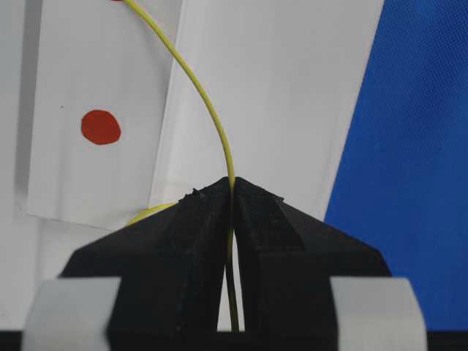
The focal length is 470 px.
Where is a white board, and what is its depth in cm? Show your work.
Location: (103, 60)
Endpoints: (34, 108), (161, 118)
Apparent size = √((161 − 34)² + (118 − 108)²) = 127 px
Physical size ≈ 5.3 cm
Distance = focal length × physical size ÷ apparent size = 470 × 5.3 ÷ 127 = 19.6 cm
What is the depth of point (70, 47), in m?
0.19
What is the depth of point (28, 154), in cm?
22.0
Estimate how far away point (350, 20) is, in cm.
20.8
